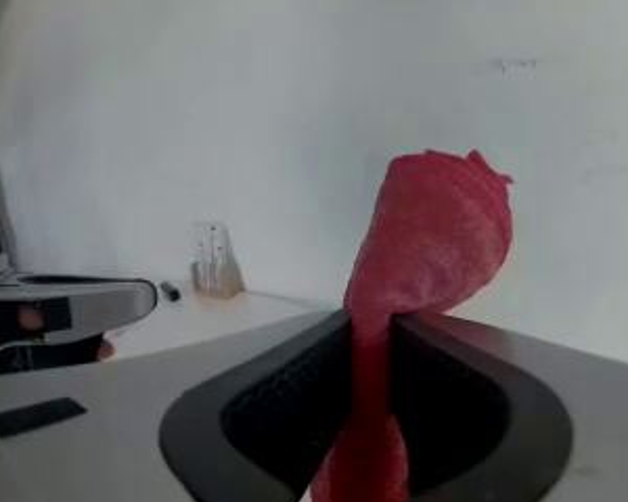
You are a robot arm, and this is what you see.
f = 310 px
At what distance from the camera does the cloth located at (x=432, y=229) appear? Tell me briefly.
Somewhere near 10.9 centimetres.
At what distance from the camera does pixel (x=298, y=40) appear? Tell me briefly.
Somewhere near 40.3 centimetres.
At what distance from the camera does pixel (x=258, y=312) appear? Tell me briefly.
Somewhere near 58.2 centimetres.
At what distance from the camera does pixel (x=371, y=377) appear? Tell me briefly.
Somewhere near 11.2 centimetres.
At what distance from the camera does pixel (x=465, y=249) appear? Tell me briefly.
Somewhere near 10.7 centimetres.
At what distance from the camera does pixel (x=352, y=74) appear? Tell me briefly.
Somewhere near 38.3 centimetres.
